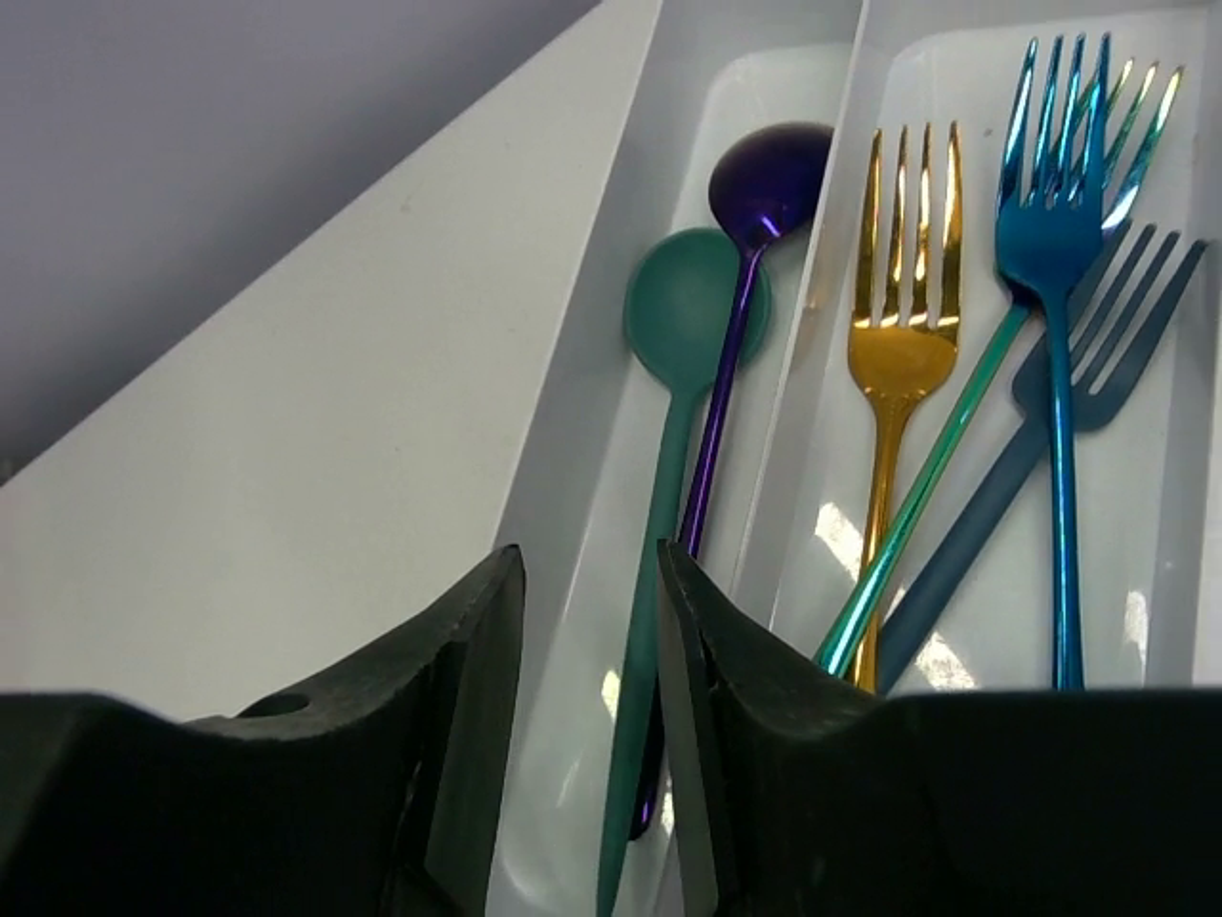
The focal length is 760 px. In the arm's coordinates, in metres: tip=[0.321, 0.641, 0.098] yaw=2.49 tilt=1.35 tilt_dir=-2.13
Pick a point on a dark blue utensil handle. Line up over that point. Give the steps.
Dark blue utensil handle: pixel (909, 625)
Where the gripper would land: (671, 622)
Error right in the image ≈ 0.057 m
Error up in the image ≈ -0.008 m
Image right, in the arm's axes = (cos(yaw), sin(yaw)) = (cos(2.49), sin(2.49)) = (-0.795, 0.606)
Image up, in the arm's axes = (-sin(yaw), cos(yaw)) = (-0.606, -0.795)
Move = error right × image right + error up × image up = 0.057 × (-0.795, 0.606) + (-0.008) × (-0.606, -0.795) = (-0.040, 0.041) m
Target = tip + move = (0.321, 0.641) + (-0.040, 0.041) = (0.281, 0.682) m
Distance to move = √((-0.040)² + 0.041²) = 0.057 m
Lined up before moving (within 0.02 m)? 0.057 ≥ 0.02, so no
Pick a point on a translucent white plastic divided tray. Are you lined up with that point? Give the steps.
Translucent white plastic divided tray: pixel (736, 65)
Where the gripper would land: (671, 622)
Error right in the image ≈ 0.036 m
Error up in the image ≈ 0.174 m
Image right, in the arm's axes = (cos(yaw), sin(yaw)) = (cos(2.49), sin(2.49)) = (-0.795, 0.606)
Image up, in the arm's axes = (-sin(yaw), cos(yaw)) = (-0.606, -0.795)
Move = error right × image right + error up × image up = 0.036 × (-0.795, 0.606) + 0.174 × (-0.606, -0.795) = (-0.134, -0.117) m
Target = tip + move = (0.321, 0.641) + (-0.134, -0.117) = (0.187, 0.524) m
Distance to move = √((-0.134)² + (-0.117)²) = 0.178 m
Lined up (within 0.02 m)? 0.178 ≥ 0.02, so no
